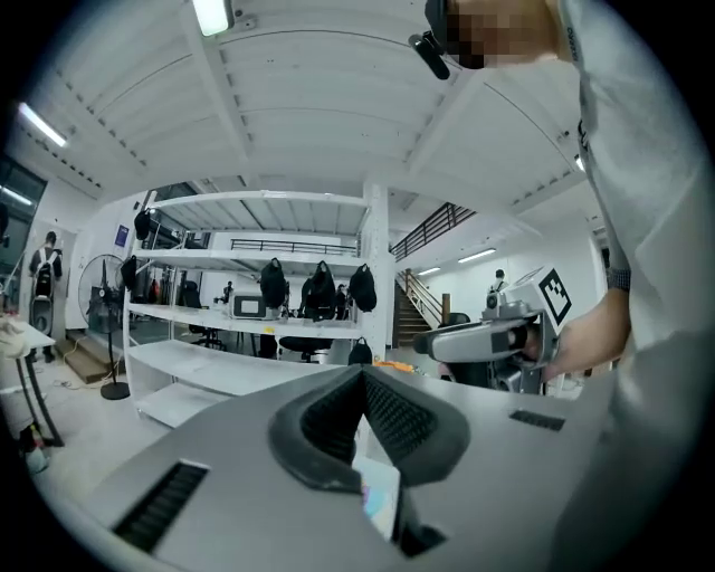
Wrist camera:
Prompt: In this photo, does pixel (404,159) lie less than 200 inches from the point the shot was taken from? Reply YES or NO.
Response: YES

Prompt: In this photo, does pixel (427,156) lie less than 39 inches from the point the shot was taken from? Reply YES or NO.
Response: NO

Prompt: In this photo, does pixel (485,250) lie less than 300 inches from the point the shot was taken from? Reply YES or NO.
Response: YES

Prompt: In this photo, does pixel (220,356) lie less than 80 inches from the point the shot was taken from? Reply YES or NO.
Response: YES

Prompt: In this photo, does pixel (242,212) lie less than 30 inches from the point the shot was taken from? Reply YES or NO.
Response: NO

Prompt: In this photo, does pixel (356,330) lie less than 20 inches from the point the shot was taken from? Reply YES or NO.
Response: NO

